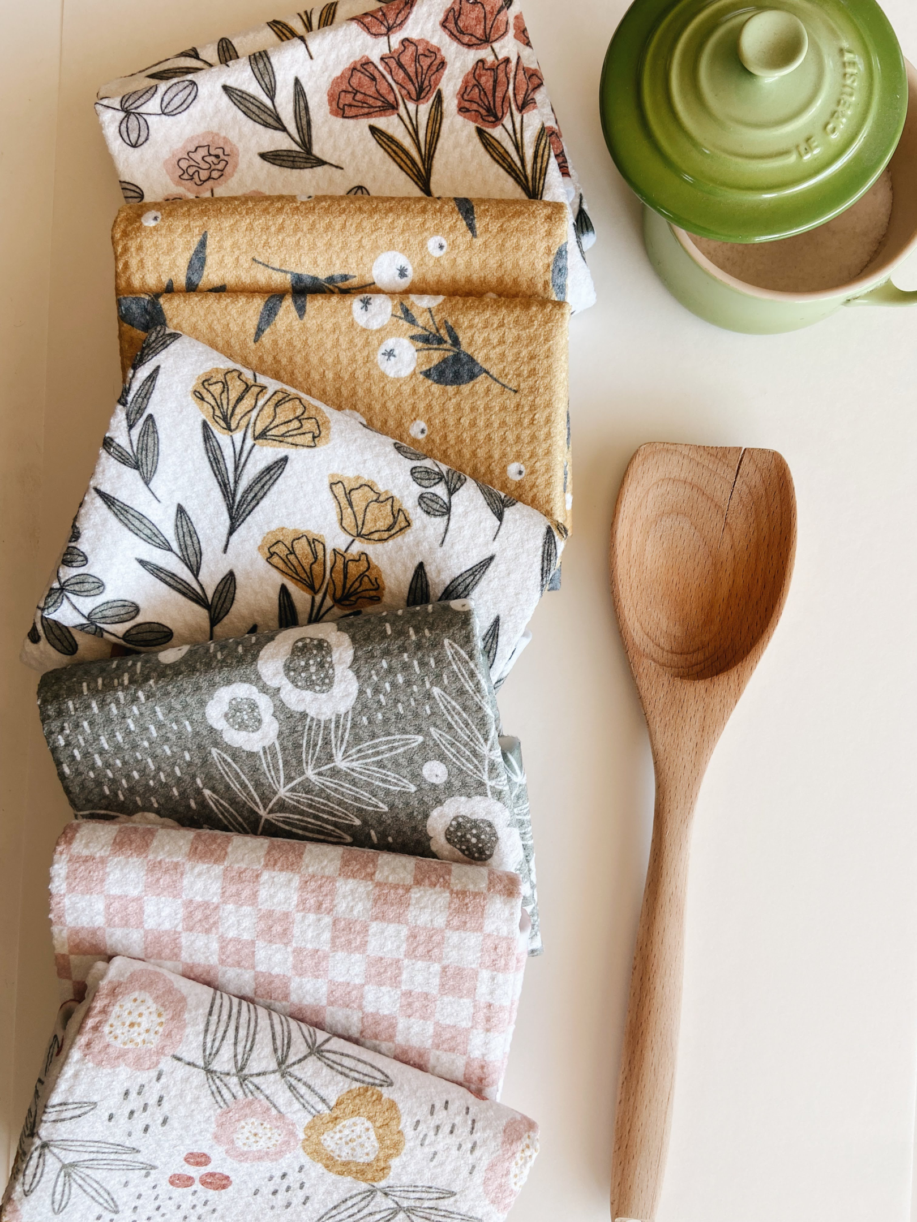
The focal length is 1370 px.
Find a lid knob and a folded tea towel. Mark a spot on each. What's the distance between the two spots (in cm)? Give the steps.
Lid knob: pixel (773, 43), depth ≈ 47.0 cm
Folded tea towel: pixel (273, 522), depth ≈ 49.0 cm
Gap across the image ≈ 23.9 cm
Depth gap = 49.0 − 47.0 = 2.0 cm
Total distance = √(gap across the image² + depth gap²) = √(23.9² + 2.0²) = 24.0 cm
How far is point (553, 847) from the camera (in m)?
0.57
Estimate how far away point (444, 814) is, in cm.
47.9
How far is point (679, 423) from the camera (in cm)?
59.0
